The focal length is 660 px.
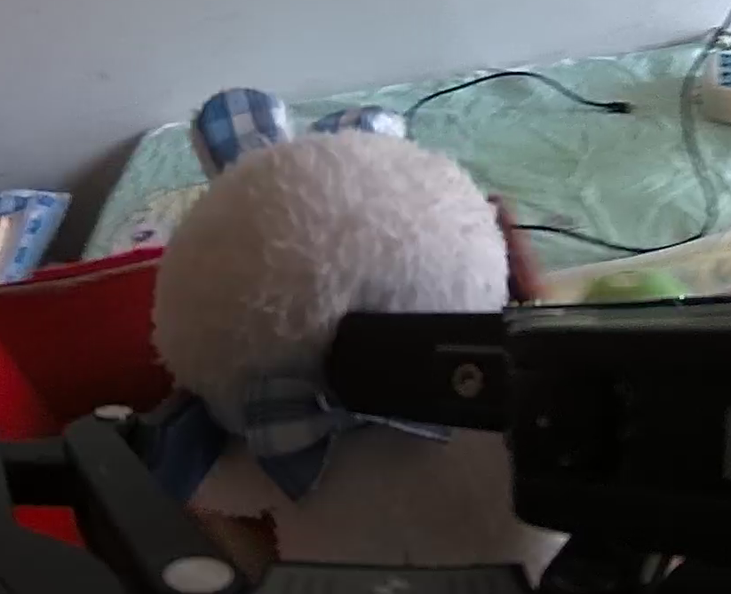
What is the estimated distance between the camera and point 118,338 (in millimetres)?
335

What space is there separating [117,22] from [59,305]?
40.6cm

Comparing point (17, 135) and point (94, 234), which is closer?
point (94, 234)

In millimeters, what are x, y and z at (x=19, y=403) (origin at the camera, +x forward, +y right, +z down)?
(342, -199, 66)

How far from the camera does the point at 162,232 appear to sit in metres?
0.539

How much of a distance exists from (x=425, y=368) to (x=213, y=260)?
0.045 meters

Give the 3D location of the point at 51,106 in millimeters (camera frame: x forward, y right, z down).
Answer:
(653, -350, -201)

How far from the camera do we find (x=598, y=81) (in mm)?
600

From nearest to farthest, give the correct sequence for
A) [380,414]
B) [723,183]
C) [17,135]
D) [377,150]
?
[380,414] < [377,150] < [723,183] < [17,135]

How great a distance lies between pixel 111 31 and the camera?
60.1 cm

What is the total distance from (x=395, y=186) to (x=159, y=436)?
6.3 cm

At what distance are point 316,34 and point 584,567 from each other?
0.628 meters

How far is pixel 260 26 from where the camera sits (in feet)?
2.002

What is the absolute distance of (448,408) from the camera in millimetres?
95

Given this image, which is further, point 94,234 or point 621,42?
point 621,42

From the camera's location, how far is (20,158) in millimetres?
695

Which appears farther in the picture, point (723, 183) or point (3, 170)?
point (3, 170)

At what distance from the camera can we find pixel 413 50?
2.078 feet

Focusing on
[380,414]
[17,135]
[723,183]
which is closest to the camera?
[380,414]

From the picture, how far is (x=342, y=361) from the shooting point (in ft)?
0.352

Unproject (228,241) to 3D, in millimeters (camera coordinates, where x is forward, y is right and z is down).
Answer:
(116, -24, -10)

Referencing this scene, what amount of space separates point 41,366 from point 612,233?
38.6 cm
